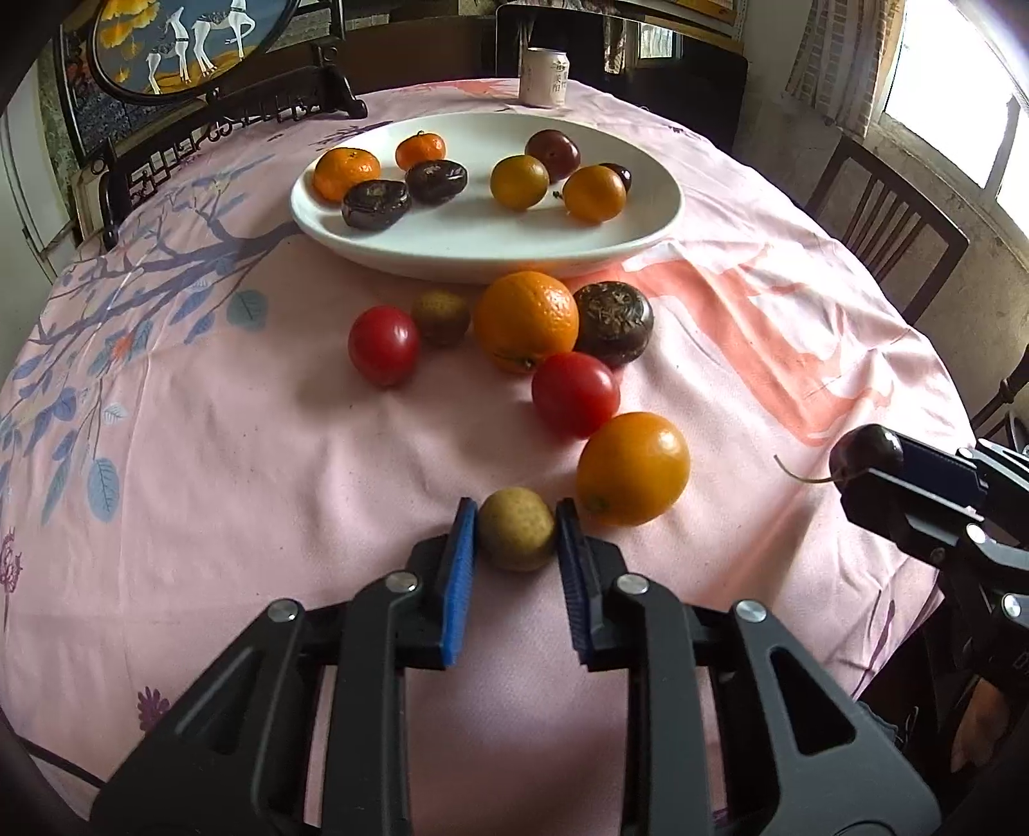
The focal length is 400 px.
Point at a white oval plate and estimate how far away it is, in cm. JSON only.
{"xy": [451, 242], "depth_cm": 20.3}
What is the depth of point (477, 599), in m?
0.112
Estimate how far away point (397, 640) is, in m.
0.065
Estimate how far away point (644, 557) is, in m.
0.122
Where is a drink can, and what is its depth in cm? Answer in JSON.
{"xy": [545, 78], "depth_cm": 38.8}
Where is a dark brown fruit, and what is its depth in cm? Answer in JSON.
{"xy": [613, 323], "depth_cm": 15.5}
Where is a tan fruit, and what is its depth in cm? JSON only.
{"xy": [441, 316], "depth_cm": 15.6}
